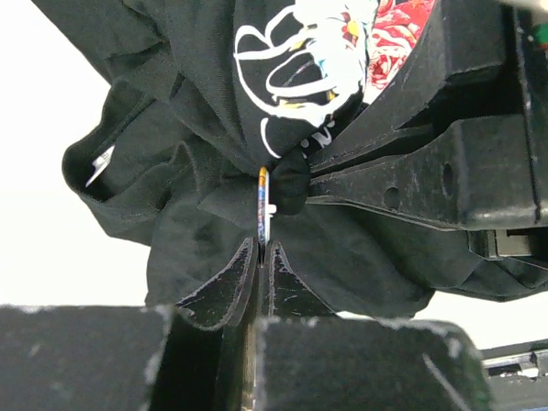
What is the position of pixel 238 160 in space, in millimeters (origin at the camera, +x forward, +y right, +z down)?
(176, -17, -22)

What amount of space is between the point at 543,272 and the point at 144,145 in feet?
1.009

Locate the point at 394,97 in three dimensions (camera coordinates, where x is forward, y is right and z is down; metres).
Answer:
(0.106, 0.036, -0.032)

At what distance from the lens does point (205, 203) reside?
0.207 meters

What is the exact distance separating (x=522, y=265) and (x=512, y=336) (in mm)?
107

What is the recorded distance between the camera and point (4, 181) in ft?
0.937

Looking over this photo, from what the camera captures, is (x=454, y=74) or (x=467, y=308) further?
(x=467, y=308)

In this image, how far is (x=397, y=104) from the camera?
104 millimetres

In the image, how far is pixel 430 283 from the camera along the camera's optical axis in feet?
0.906

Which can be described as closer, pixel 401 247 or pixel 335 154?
pixel 335 154

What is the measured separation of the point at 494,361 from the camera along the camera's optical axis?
1.161ft

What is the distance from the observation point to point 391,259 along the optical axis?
26.3 cm

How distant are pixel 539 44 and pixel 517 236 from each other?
0.061 m

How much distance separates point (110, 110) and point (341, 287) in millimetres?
208

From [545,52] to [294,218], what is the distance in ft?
0.682

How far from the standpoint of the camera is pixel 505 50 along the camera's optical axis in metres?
0.067

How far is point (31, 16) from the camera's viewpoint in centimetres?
23.3

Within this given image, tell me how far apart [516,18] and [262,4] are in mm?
115

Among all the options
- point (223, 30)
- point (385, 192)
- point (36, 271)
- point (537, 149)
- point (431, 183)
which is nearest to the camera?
point (537, 149)

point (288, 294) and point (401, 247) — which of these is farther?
point (401, 247)

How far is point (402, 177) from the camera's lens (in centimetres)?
10.2

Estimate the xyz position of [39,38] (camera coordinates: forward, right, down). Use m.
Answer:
(0.239, -0.157, -0.111)

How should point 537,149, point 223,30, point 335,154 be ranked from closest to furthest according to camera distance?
1. point 537,149
2. point 335,154
3. point 223,30
